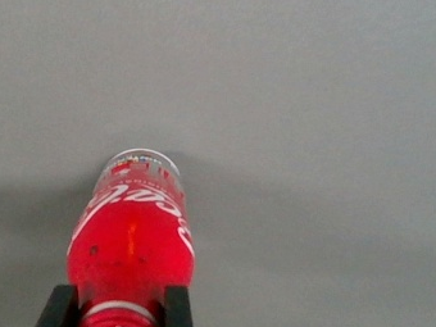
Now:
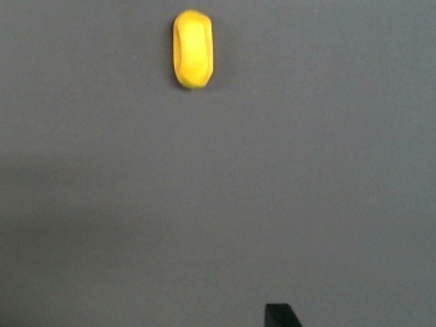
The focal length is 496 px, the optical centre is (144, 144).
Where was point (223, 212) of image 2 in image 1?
[242, 152]
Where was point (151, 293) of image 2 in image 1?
hidden
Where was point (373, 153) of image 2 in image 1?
out of view
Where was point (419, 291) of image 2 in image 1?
out of view
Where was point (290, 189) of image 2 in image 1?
[366, 101]
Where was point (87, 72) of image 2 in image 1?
out of view
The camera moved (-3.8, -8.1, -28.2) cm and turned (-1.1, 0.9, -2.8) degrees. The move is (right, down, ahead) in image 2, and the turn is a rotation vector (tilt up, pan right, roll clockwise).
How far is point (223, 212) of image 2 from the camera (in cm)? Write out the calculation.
Match in image 1: (242, 152)
Lens distortion: small
Corrected for the turn = (242, 152) rotated by (1.1, -0.9, 2.8) degrees = (234, 147)
Shift in y = 147 - 212 = -65 px
Pixels from centre = 147 - 144 = 3 px
Depth = (focal length · move down - pixels from centre · move ahead) / shift = (496 · (-8.1) - 3 · (-28.2)) / (-65) = (-4017.6 - (-84.6)) / (-65) = -3933 / (-65) = 60.5 cm
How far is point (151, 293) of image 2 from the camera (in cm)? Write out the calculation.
Match in image 1: hidden, so can't triangulate
Estimated depth ≈ 63.6 cm
